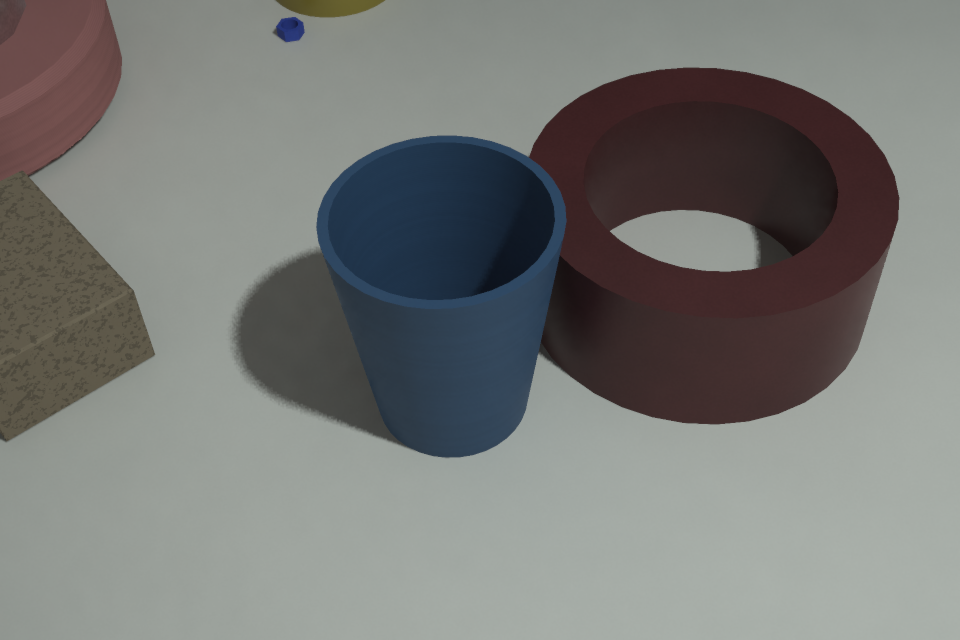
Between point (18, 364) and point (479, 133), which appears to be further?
point (479, 133)

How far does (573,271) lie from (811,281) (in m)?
0.07

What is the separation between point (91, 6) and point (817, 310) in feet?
0.96

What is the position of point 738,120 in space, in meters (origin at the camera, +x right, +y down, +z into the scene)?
(0.084, -0.065, 0.407)

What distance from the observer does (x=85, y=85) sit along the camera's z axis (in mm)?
462

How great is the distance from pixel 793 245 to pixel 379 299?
0.562 feet

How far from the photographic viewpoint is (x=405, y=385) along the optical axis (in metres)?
0.34

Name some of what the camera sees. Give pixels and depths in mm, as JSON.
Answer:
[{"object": "cup", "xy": [445, 250], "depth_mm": 375}]

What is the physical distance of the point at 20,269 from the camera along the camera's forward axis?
38.5cm

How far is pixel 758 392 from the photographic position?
0.37 m

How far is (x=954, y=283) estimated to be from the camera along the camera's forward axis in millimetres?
414

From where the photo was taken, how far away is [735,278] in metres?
0.35

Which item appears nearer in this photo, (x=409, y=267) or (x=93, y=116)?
(x=409, y=267)

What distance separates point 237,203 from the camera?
449 mm

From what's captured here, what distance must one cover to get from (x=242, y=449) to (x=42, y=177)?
152mm

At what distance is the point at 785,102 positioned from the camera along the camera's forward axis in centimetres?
40.3

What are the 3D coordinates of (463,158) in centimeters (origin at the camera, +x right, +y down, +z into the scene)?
(-0.5, -4.5, 35.3)

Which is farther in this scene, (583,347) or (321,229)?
(583,347)
